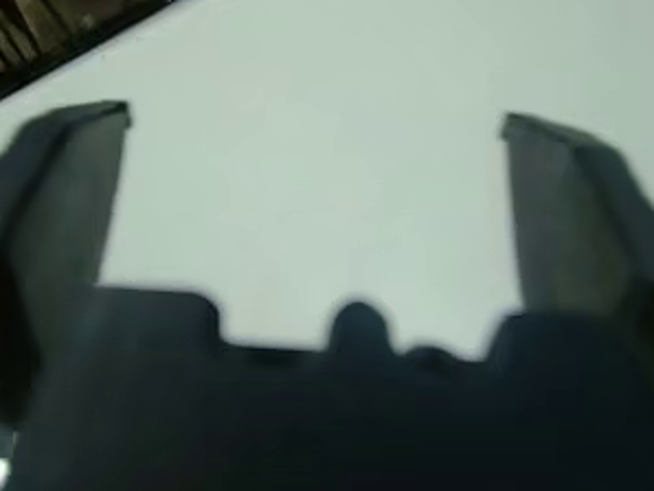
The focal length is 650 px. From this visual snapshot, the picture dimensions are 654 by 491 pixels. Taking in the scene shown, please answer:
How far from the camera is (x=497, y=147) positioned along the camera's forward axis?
33.3 cm

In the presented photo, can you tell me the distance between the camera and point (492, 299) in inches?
10.80

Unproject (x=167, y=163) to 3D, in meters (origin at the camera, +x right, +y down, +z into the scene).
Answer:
(-0.099, -0.051, 0.399)

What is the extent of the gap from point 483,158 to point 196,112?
0.20 m

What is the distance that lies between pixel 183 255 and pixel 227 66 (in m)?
0.19

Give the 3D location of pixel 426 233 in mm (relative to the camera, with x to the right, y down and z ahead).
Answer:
(47, -6, 307)

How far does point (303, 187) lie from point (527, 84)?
0.457 feet

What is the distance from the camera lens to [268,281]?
0.31m

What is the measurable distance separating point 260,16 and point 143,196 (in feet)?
0.68

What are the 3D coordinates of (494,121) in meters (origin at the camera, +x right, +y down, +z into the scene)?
(0.091, -0.067, 0.347)

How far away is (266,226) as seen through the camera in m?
0.34

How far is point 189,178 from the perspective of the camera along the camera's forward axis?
0.38 m

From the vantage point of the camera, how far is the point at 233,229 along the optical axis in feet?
1.13

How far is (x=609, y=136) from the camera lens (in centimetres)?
31.7

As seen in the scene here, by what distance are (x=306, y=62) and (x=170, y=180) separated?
130 millimetres

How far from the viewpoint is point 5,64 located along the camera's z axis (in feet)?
7.49

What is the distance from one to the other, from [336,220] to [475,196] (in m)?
0.07

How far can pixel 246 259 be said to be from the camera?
326 millimetres
